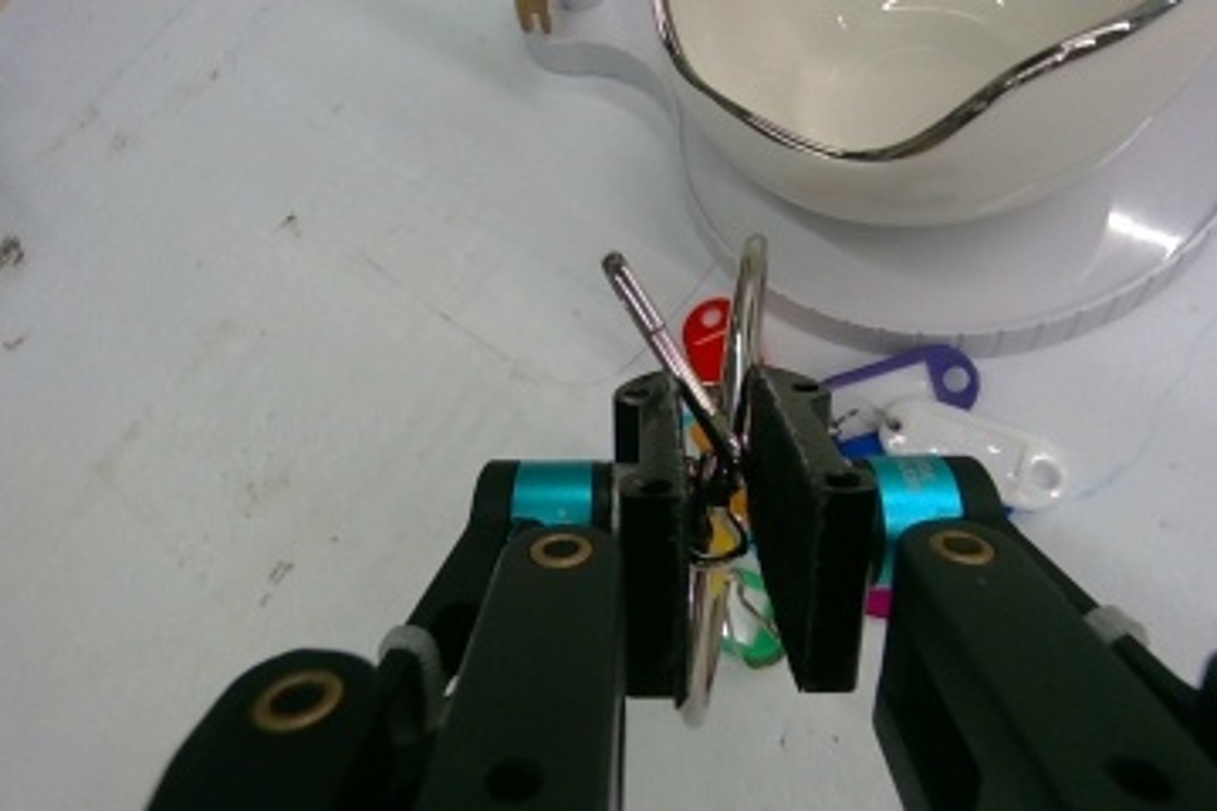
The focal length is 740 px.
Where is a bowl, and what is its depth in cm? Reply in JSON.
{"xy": [904, 109], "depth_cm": 22.6}
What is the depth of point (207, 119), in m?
0.338
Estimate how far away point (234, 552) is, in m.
0.247
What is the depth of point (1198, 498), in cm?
18.0
